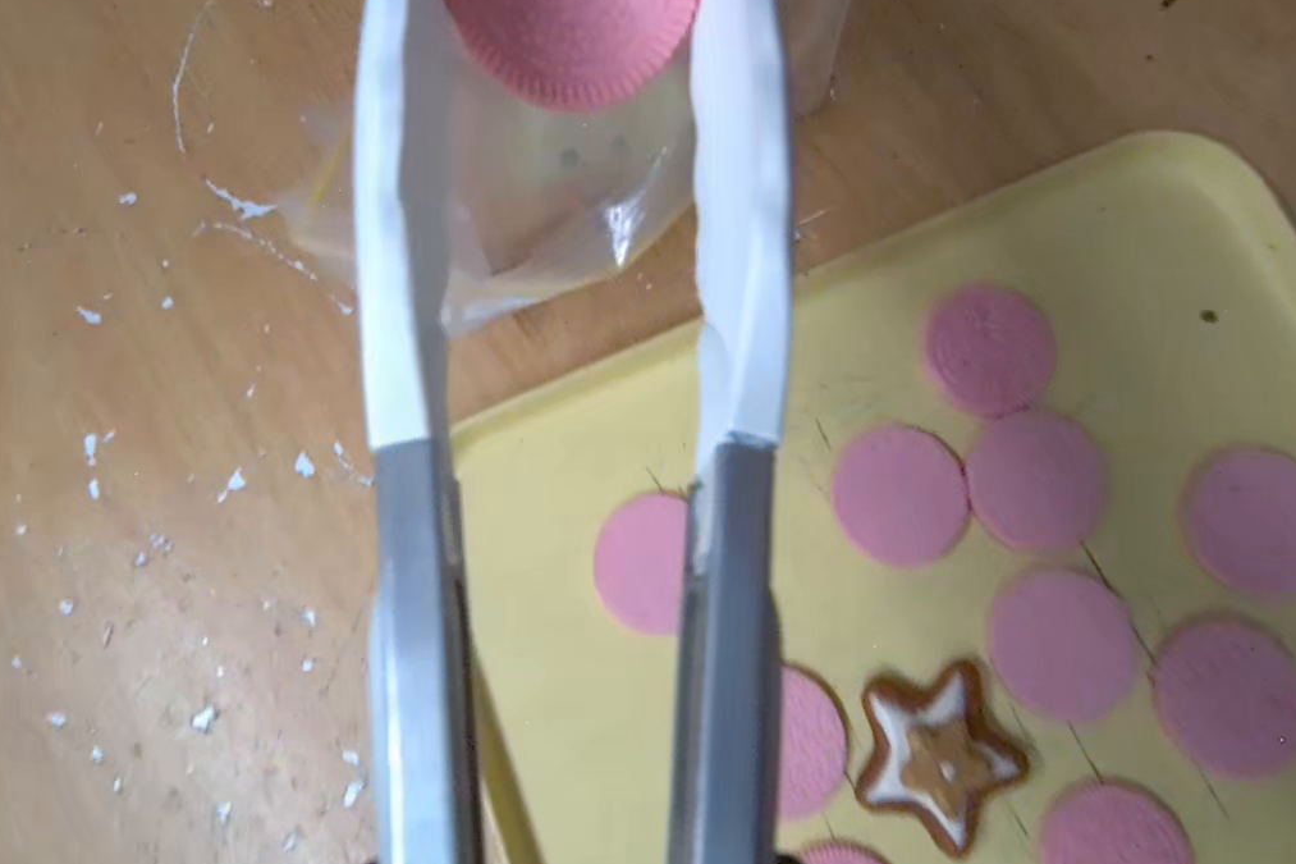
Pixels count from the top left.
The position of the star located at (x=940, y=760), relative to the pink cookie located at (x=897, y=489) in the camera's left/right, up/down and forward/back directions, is 1 centimetre right, 8 centimetres down and 2 centimetres back.
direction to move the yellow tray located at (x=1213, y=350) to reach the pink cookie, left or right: left
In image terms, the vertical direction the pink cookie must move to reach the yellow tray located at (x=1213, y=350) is up.
